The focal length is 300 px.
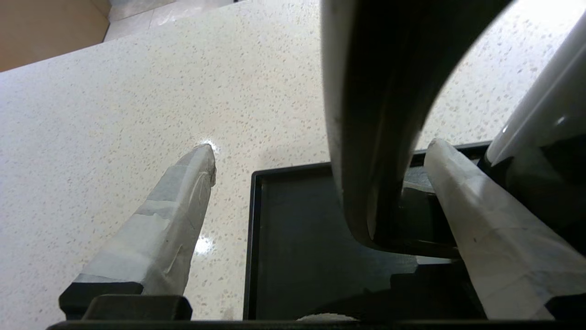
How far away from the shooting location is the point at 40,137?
440mm

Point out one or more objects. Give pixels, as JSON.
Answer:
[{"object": "loop handle", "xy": [366, 138]}]

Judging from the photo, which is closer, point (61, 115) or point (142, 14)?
point (61, 115)

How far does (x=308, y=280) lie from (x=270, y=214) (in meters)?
0.068

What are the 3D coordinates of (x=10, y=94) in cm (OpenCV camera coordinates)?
(-51.2, -13.7, 52.8)

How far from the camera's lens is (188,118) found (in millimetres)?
372

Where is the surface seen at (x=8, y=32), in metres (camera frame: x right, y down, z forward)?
(-1.636, -0.787, 1.679)

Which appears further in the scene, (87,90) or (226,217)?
(87,90)

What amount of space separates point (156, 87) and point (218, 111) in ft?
0.413

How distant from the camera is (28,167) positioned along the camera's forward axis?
412mm

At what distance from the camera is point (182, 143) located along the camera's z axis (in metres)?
0.353

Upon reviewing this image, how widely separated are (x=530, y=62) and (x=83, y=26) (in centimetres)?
285.8

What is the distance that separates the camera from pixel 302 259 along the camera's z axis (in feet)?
0.819

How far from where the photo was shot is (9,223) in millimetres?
367

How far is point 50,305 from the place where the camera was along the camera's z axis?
0.965 ft

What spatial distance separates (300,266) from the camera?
24.7 centimetres

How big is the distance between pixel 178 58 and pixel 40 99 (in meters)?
0.261

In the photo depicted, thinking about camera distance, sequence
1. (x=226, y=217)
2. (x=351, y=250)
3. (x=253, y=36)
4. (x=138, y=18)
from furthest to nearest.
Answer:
(x=138, y=18) > (x=253, y=36) > (x=226, y=217) > (x=351, y=250)
